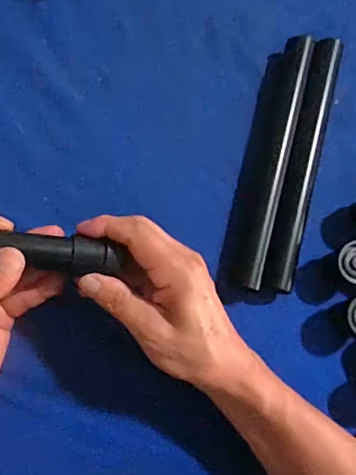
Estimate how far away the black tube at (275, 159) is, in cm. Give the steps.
Edge pixels: (293, 38), (238, 285)
True size ~ 21.5 cm
Apparent size = sqrt((293 - 238)**2 + (285 - 38)**2) = 253 px
Focal length ~ 470 px
Distance from the camera = focal length * true size / apparent size = 470 * 21.5 / 253 = 39.9 cm
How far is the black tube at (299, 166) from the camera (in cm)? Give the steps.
Edge pixels: (331, 37), (276, 291)
True size ~ 22.0 cm
Apparent size = sqrt((331 - 276)**2 + (291 - 37)**2) = 260 px
Distance from the camera = focal length * true size / apparent size = 470 * 22.0 / 260 = 39.8 cm
